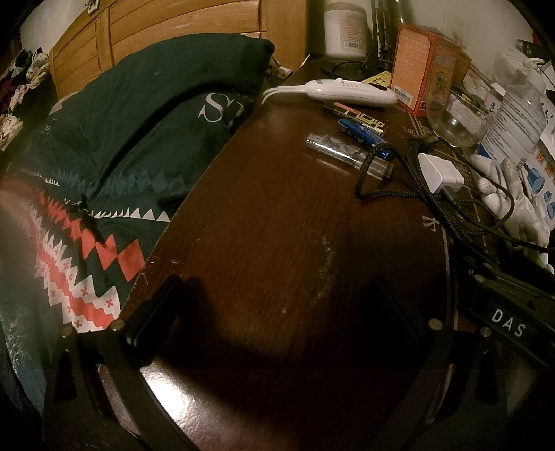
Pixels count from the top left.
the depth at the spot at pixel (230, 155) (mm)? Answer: The distance from the camera to the spot at pixel (230, 155) is 167 millimeters.
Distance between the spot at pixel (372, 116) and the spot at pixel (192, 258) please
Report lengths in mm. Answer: The spot at pixel (372, 116) and the spot at pixel (192, 258) sit about 235 millimeters from each other.
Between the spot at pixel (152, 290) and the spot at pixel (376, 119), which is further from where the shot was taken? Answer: Comparing the spot at pixel (152, 290) and the spot at pixel (376, 119), the more distant object is the spot at pixel (376, 119).
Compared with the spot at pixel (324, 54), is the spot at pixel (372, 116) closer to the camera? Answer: Yes
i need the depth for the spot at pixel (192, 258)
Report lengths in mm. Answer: Relative to the camera, the spot at pixel (192, 258) sits at a depth of 116 millimeters.
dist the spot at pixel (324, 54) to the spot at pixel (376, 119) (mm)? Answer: The estimated distance from the spot at pixel (376, 119) to the spot at pixel (324, 54) is 256 millimeters.
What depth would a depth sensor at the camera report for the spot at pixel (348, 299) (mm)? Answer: Looking through the camera, the spot at pixel (348, 299) is about 101 millimeters away.
